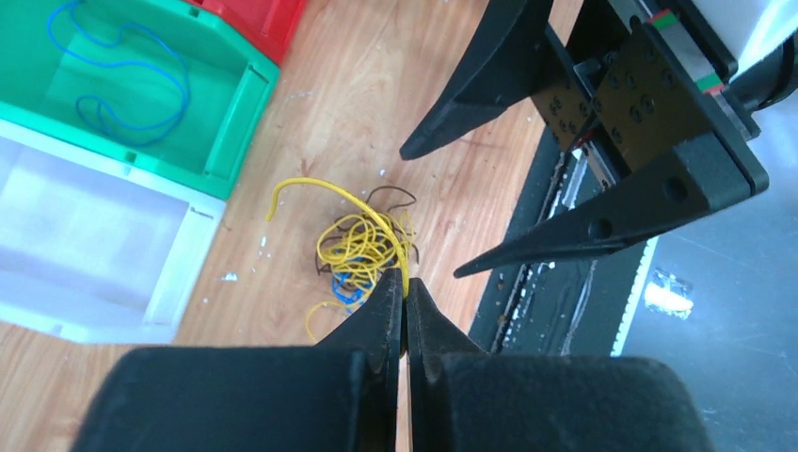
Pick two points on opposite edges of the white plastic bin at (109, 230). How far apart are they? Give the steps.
Actual span ≈ 11.9 cm
Edge pixels: (51, 333), (114, 160)
Span in pixels = √((114 − 51)² + (333 − 160)²) = 184 px
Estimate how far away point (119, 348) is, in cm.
33.8
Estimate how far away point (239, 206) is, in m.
0.361
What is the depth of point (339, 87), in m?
0.383
